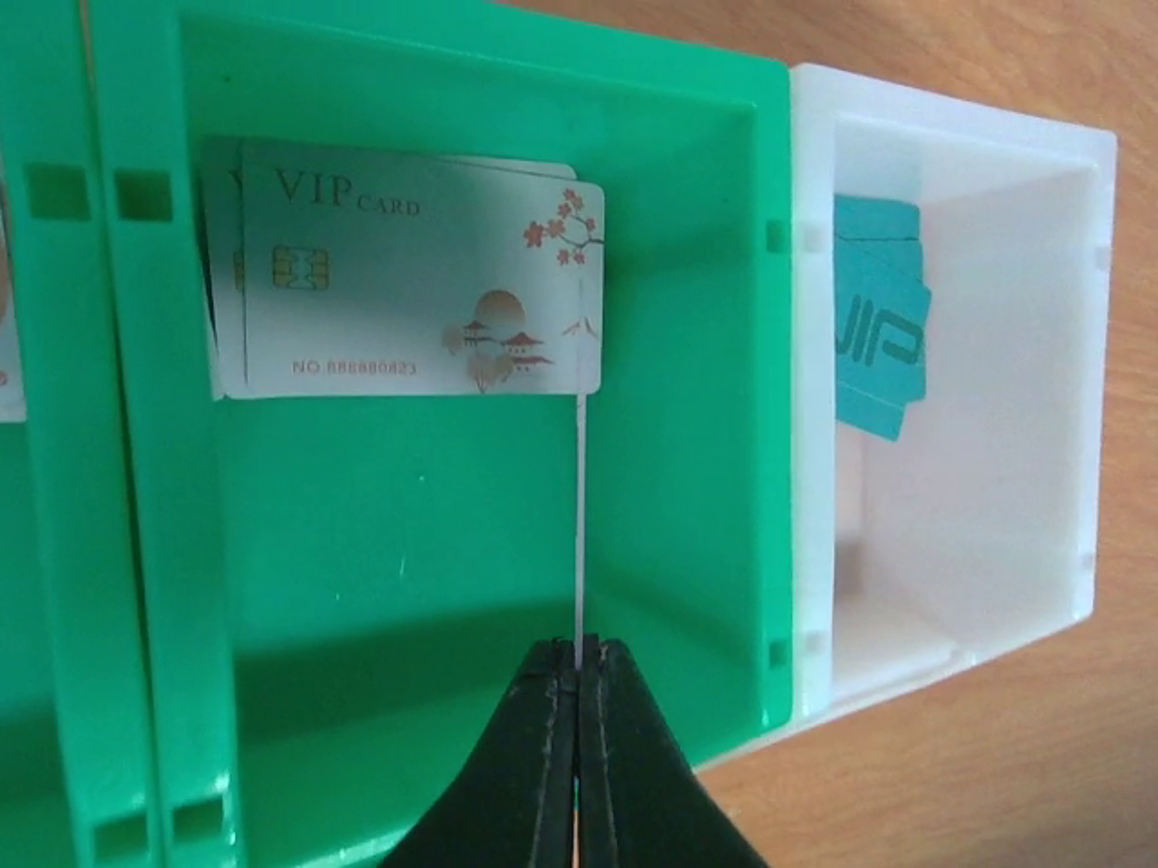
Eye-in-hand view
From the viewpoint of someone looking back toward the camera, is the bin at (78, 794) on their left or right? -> right
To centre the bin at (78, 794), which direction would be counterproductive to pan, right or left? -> right
